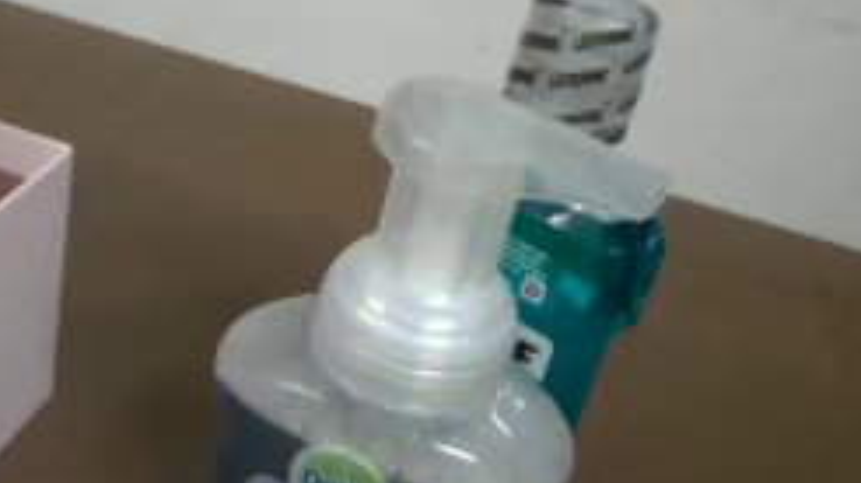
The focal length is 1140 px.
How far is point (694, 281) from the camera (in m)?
0.544
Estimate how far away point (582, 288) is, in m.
0.280
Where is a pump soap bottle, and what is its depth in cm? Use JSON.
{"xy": [400, 449], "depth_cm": 23.6}
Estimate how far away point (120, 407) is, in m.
0.376
